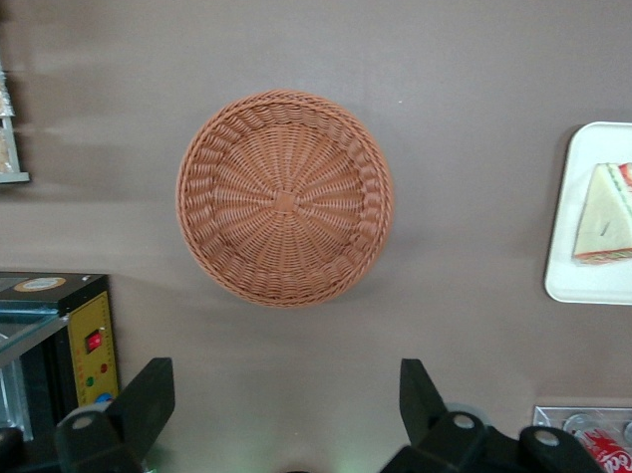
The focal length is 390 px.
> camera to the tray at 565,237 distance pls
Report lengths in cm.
56.9 cm
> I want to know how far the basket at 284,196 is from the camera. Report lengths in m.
0.561 m
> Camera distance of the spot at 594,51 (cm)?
52.1 cm
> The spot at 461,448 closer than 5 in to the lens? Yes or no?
Yes
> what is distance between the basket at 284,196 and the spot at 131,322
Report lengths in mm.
328 mm
